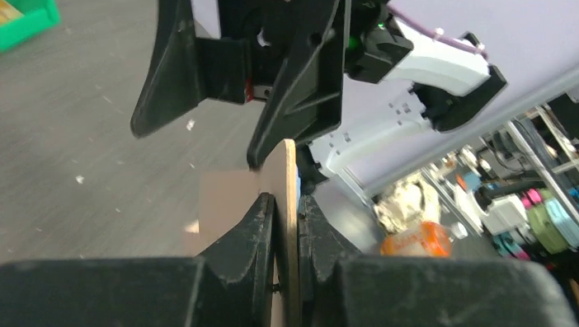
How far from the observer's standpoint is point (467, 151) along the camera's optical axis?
134.8cm

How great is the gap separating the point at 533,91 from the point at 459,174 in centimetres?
78.1

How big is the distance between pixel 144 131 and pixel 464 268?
233 millimetres

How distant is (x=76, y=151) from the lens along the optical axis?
0.48 meters

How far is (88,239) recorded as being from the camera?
0.44m

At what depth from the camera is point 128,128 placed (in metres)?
0.56

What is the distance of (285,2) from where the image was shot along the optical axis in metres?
0.23

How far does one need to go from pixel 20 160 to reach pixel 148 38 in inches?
14.50

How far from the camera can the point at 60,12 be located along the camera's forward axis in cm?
57.7

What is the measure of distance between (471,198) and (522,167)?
504mm

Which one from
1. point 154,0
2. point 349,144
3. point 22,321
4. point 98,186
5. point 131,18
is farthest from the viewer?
point 154,0

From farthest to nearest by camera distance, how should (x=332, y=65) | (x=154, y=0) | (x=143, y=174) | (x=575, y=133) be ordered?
(x=575, y=133) → (x=154, y=0) → (x=143, y=174) → (x=332, y=65)

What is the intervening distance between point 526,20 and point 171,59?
73.8 cm

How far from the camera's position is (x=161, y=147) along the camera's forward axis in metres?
0.59

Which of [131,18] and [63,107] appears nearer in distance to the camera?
[63,107]

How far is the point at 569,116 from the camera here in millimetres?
849

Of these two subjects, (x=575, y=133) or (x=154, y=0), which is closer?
(x=154, y=0)

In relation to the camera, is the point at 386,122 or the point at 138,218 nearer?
the point at 138,218

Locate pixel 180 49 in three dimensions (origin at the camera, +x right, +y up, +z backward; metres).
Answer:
(-0.077, 0.080, -0.249)

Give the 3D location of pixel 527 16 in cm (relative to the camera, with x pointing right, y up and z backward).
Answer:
(46.7, 29.0, -68.4)

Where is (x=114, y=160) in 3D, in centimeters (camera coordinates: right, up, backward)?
(-25.6, 0.5, -51.8)

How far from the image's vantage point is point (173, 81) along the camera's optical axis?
250mm

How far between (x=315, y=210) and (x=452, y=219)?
4.617ft
